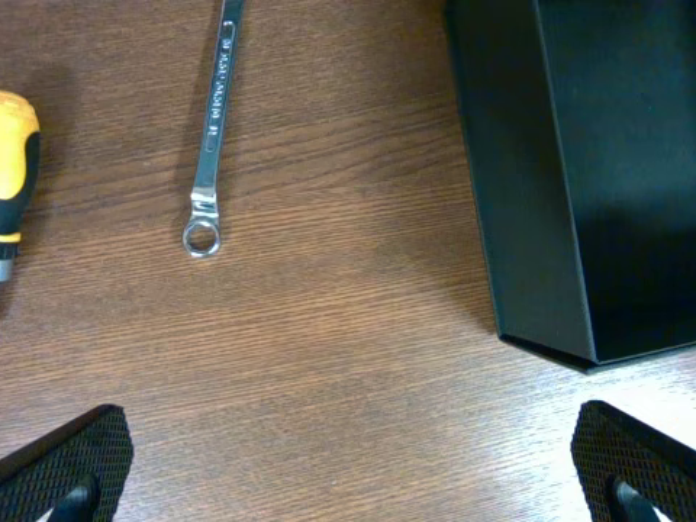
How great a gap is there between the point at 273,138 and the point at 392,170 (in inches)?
2.51

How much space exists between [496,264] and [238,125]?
151mm

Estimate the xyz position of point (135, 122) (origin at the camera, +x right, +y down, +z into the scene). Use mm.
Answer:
(-107, -70, 238)

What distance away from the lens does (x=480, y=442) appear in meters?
0.250

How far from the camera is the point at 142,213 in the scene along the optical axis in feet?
0.779

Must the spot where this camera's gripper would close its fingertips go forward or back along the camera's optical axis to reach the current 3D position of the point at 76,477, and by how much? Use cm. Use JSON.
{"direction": "back", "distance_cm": 1.7}

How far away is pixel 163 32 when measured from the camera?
0.786 ft

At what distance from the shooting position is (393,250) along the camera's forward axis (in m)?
0.248

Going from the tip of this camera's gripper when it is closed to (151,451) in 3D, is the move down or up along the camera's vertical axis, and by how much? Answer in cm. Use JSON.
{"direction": "down", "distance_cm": 6.2}

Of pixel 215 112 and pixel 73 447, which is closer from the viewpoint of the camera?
pixel 73 447

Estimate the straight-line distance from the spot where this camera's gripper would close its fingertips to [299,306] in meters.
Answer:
0.151

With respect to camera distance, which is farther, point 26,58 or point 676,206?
point 676,206

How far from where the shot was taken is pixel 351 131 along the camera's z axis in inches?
9.71

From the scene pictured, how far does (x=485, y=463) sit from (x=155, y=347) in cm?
18.3

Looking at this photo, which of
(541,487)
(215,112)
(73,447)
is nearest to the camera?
(73,447)

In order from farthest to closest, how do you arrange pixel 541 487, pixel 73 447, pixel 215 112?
1. pixel 541 487
2. pixel 215 112
3. pixel 73 447

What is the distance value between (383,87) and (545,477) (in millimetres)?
228

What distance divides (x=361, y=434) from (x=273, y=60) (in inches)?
7.86

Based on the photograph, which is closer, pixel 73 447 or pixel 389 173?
pixel 73 447

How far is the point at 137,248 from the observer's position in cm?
23.7

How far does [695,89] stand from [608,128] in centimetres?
5.8

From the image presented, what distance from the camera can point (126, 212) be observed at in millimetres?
237

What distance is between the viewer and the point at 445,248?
250 mm

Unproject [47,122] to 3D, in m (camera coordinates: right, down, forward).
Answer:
(-0.150, -0.069, 0.234)

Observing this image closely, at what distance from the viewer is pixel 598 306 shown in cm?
25.3

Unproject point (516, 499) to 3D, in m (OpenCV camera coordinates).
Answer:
(0.092, 0.129, 0.252)

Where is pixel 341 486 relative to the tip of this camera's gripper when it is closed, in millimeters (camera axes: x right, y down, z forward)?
(-4, 84, 149)
